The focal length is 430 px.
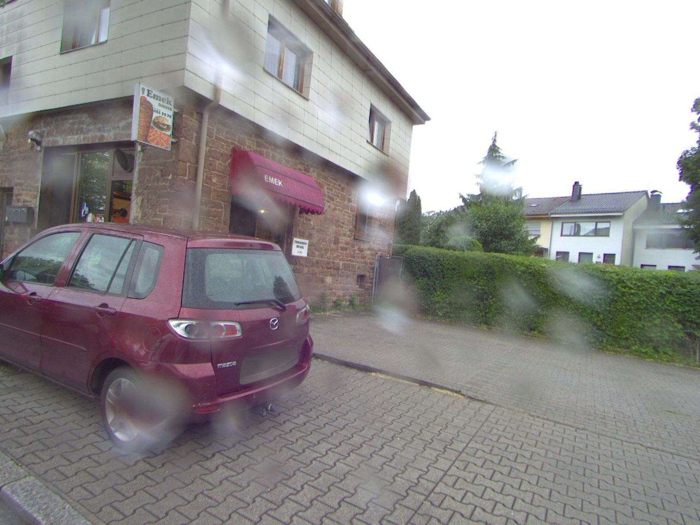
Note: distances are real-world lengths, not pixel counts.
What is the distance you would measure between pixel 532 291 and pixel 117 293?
1060 cm

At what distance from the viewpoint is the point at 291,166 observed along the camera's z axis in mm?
10199

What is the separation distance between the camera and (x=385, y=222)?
14938mm

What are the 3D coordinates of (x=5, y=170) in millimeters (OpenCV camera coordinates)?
(-8328, -2142, 10578)

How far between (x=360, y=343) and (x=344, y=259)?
210 inches

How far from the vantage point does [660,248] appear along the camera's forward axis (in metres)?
37.2

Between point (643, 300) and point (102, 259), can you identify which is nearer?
point (102, 259)

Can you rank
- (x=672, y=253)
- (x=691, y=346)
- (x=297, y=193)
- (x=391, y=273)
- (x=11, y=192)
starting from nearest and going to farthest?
(x=297, y=193)
(x=691, y=346)
(x=11, y=192)
(x=391, y=273)
(x=672, y=253)

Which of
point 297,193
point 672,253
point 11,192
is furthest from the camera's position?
point 672,253

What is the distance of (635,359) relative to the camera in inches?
387

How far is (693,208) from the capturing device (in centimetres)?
2490

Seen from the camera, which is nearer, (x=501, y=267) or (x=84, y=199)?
(x=84, y=199)

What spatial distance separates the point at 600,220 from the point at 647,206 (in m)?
7.08

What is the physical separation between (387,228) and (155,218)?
344 inches

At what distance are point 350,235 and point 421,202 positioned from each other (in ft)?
92.4

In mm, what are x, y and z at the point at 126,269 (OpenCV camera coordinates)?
(-1722, 52, 3339)

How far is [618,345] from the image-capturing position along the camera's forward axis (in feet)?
34.8

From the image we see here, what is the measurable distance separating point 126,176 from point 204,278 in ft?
22.0

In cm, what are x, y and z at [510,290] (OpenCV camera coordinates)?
(446, 74, 1190)

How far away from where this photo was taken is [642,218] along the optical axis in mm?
39083

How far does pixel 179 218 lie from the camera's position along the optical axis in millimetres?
7554

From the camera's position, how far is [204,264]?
3.04m
